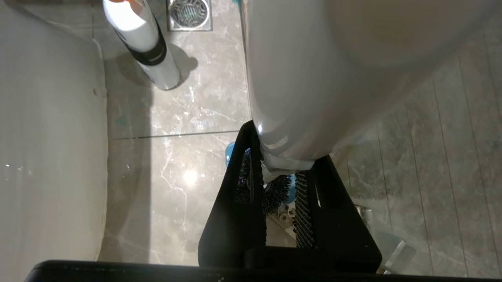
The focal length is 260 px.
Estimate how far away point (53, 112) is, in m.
0.393
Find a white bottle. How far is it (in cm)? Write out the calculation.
Position in the image: (145, 47)
Edge pixels: (127, 48), (161, 32)
Apparent size = sqrt((161 - 127)^2 + (48 - 32)^2) = 38 px
True size ≈ 5.6 cm
Depth = focal length * true size / apparent size = 260 * 5.6 / 38 = 38.3 cm
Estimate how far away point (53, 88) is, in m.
0.400
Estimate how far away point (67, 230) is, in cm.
41.1
